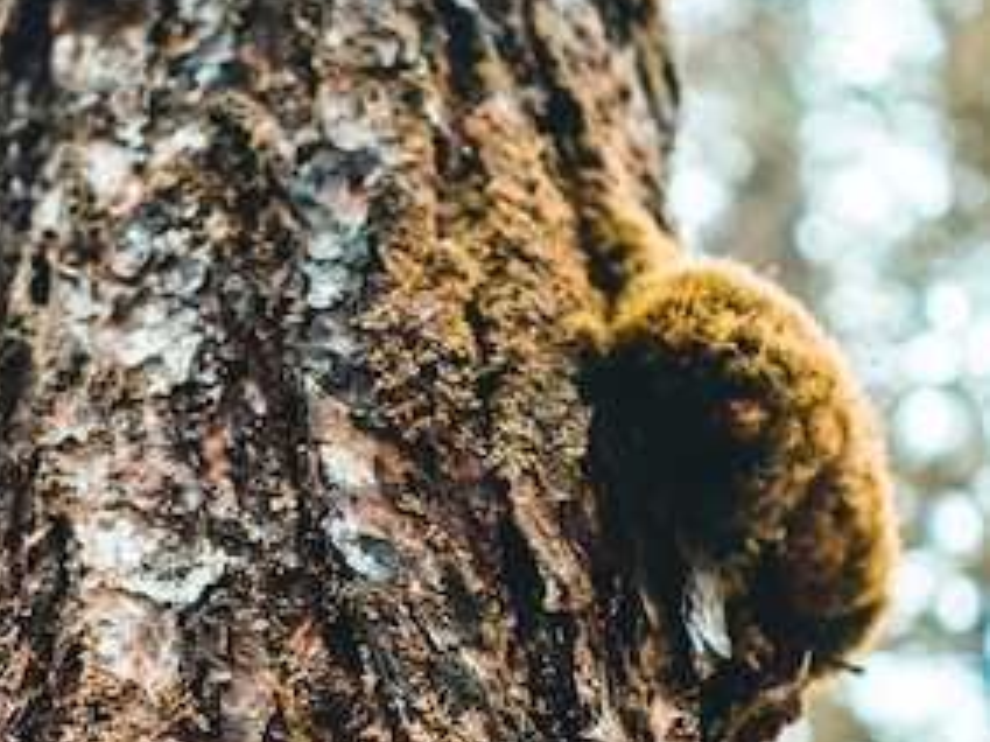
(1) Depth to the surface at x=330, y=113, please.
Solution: 0.701 metres.
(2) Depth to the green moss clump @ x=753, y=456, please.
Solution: 0.697 metres.
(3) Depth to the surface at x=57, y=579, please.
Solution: 0.638 metres.
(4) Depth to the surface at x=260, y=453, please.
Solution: 0.645 metres.
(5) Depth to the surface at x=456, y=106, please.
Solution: 0.719 metres.
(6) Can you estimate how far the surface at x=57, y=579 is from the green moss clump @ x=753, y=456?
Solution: 0.243 metres.
